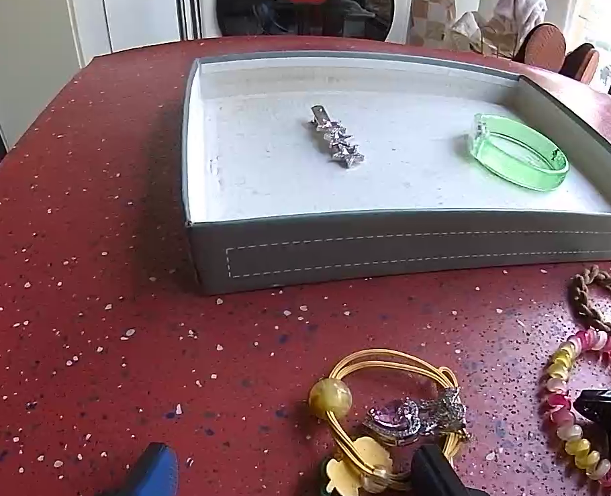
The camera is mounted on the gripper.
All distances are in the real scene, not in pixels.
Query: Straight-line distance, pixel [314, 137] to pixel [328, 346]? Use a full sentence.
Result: A string stretched from pixel [314, 137] to pixel [328, 346] would measure 5.9 in.
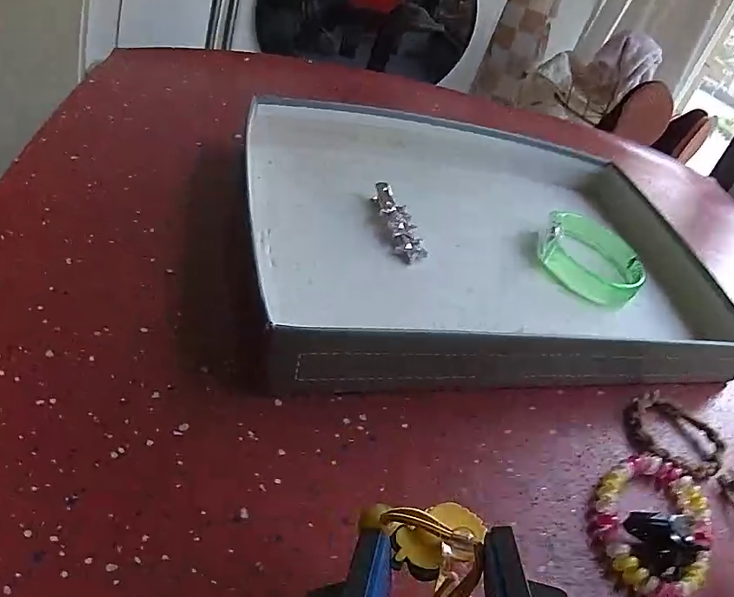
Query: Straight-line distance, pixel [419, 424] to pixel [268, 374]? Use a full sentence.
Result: A string stretched from pixel [419, 424] to pixel [268, 374] would measure 2.5 in.
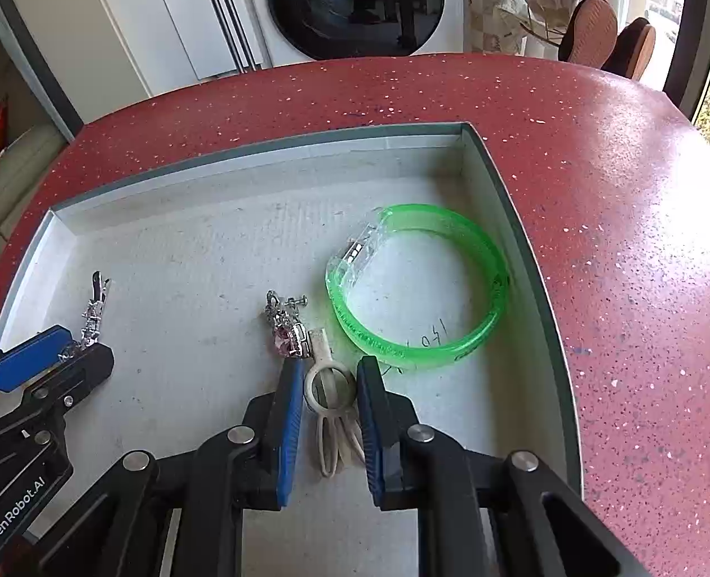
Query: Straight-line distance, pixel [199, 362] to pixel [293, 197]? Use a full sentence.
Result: A string stretched from pixel [199, 362] to pixel [293, 197] would measure 4.0 in.
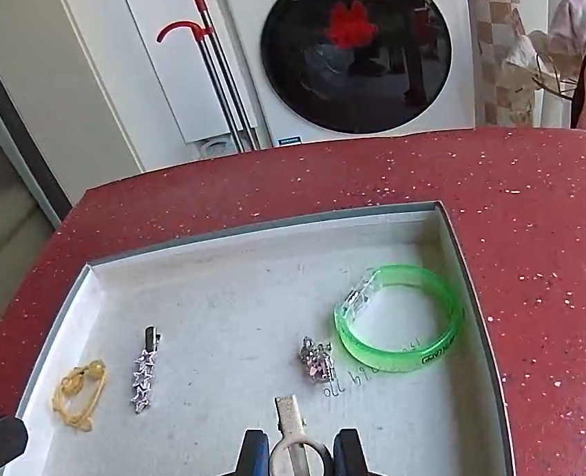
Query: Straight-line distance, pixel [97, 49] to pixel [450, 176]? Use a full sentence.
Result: A string stretched from pixel [97, 49] to pixel [450, 176] would measure 33.7 in.
